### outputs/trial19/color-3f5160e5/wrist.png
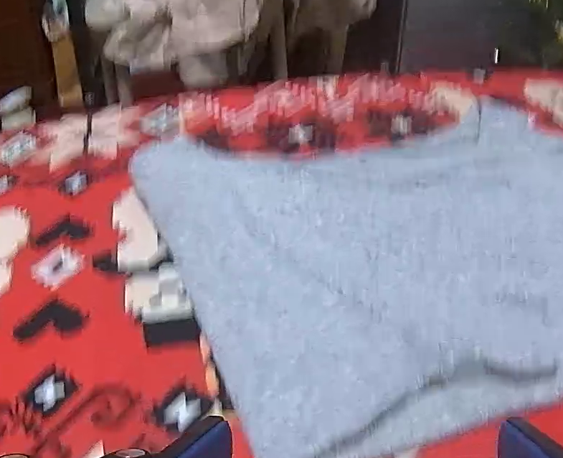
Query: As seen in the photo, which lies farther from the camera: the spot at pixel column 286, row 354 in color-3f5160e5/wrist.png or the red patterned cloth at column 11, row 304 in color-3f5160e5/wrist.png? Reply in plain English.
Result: The red patterned cloth at column 11, row 304 in color-3f5160e5/wrist.png sits farther back.
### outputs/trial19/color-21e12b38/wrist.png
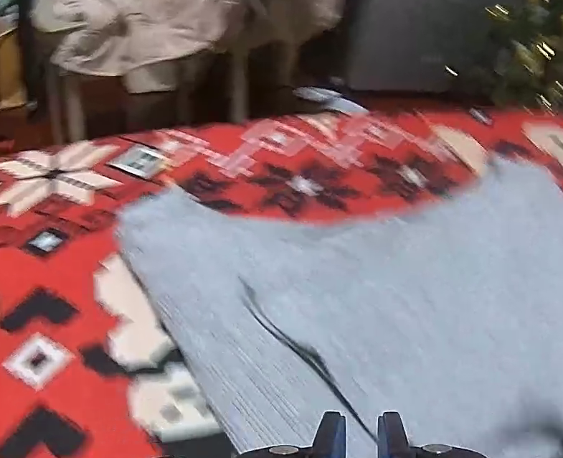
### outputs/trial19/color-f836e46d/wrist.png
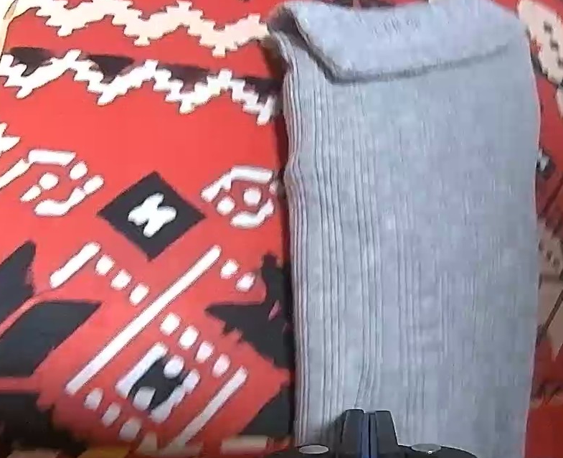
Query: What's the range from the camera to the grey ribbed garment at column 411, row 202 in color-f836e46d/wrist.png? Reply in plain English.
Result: Somewhere near 19.1 cm.
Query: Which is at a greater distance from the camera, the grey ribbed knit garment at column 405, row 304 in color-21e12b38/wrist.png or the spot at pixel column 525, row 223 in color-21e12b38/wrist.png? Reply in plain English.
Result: The spot at pixel column 525, row 223 in color-21e12b38/wrist.png is further away.
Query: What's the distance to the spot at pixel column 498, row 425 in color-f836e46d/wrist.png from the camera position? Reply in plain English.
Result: 18.0 cm or so.
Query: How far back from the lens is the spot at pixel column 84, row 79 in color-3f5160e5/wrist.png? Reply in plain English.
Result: Around 150.4 cm.
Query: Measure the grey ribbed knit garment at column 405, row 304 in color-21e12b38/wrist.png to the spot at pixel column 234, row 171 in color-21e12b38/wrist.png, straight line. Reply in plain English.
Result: About 16.4 cm apart.
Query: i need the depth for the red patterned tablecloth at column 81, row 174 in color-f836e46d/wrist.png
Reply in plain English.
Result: Depth: 17.9 cm.
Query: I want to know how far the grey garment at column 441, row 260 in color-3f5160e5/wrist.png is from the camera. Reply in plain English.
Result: 26.7 cm.
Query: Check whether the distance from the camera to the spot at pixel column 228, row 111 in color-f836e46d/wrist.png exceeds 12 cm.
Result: Yep.
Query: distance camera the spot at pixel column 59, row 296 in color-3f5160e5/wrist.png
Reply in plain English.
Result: Roughly 27.7 cm.
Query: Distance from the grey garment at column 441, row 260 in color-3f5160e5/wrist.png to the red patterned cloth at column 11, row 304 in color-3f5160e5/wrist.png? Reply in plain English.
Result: Estimated: 24.0 cm.
